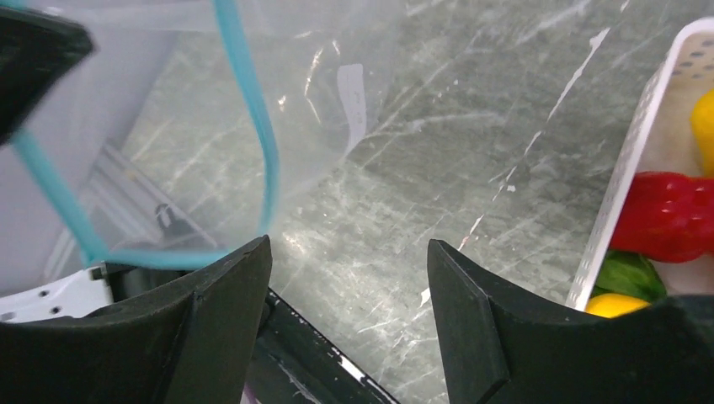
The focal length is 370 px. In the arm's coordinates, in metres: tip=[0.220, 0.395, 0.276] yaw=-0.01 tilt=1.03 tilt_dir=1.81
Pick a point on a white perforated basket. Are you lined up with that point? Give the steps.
White perforated basket: at (658, 146)
Where the gripper would land, going straight down: (451, 244)
Error right in the image ≈ 0.186 m
Error up in the image ≈ 0.088 m
Image right, in the arm's axes = (cos(yaw), sin(yaw)) = (cos(-0.01), sin(-0.01)) = (1.000, -0.010)
Image up, in the arm's axes = (-sin(yaw), cos(yaw)) = (0.010, 1.000)
Move = error right · image right + error up · image up = 0.186 · (1.000, -0.010) + 0.088 · (0.010, 1.000) = (0.187, 0.086) m
Goal = tip + move = (0.220, 0.395) + (0.187, 0.086) = (0.407, 0.481) m
Distance to move = √(0.187² + 0.086²) = 0.206 m
Lined up (within 0.02 m)? 0.206 ≥ 0.02, so no
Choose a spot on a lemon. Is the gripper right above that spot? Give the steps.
Lemon: at (610, 305)
Where the gripper would land, going straight down: (451, 244)
Error right in the image ≈ 0.129 m
Error up in the image ≈ -0.046 m
Image right, in the arm's axes = (cos(yaw), sin(yaw)) = (cos(-0.01), sin(-0.01)) = (1.000, -0.010)
Image up, in the arm's axes = (-sin(yaw), cos(yaw)) = (0.010, 1.000)
Move = error right · image right + error up · image up = 0.129 · (1.000, -0.010) + (-0.046) · (0.010, 1.000) = (0.129, -0.047) m
Goal = tip + move = (0.220, 0.395) + (0.129, -0.047) = (0.349, 0.348) m
Distance to move = √(0.129² + (-0.047)²) = 0.137 m
Lined up (within 0.02 m)? 0.137 ≥ 0.02, so no
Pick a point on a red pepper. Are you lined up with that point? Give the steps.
Red pepper: at (665, 223)
Where the gripper would land, going straight down: (451, 244)
Error right in the image ≈ 0.161 m
Error up in the image ≈ 0.016 m
Image right, in the arm's axes = (cos(yaw), sin(yaw)) = (cos(-0.01), sin(-0.01)) = (1.000, -0.010)
Image up, in the arm's axes = (-sin(yaw), cos(yaw)) = (0.010, 1.000)
Move = error right · image right + error up · image up = 0.161 · (1.000, -0.010) + 0.016 · (0.010, 1.000) = (0.161, 0.014) m
Goal = tip + move = (0.220, 0.395) + (0.161, 0.014) = (0.381, 0.409) m
Distance to move = √(0.161² + 0.014²) = 0.162 m
Lined up (within 0.02 m)? 0.162 ≥ 0.02, so no
